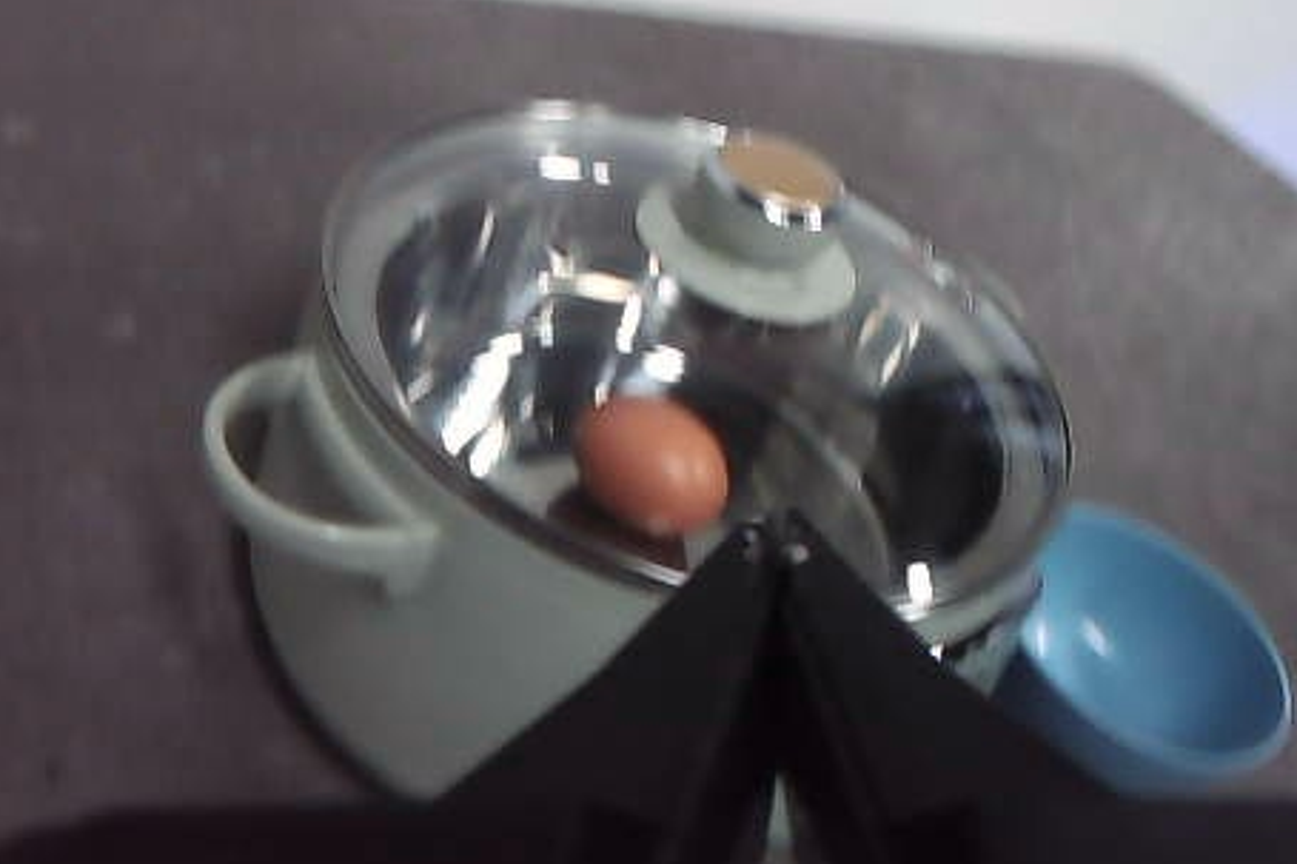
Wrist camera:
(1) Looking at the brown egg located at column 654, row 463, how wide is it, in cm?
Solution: 4.9 cm
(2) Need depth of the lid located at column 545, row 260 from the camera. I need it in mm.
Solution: 468 mm
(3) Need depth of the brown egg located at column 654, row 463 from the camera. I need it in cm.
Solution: 42.9 cm
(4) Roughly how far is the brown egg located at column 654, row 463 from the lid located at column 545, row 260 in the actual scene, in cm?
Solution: 9.0 cm
